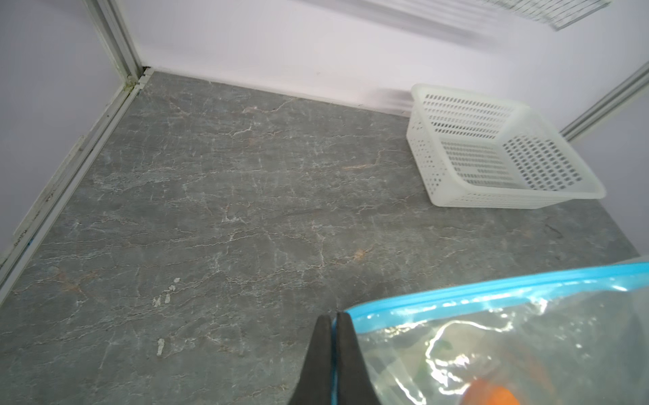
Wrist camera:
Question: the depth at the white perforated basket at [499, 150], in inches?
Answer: about 23.7 inches

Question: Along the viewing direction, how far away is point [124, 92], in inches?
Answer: about 18.1 inches

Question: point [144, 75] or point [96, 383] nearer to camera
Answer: point [96, 383]

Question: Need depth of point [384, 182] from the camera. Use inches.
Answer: about 18.2 inches

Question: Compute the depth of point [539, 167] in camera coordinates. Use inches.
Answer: about 20.7 inches

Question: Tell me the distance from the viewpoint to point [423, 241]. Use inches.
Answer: about 16.1 inches

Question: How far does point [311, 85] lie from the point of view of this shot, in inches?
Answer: about 22.2 inches

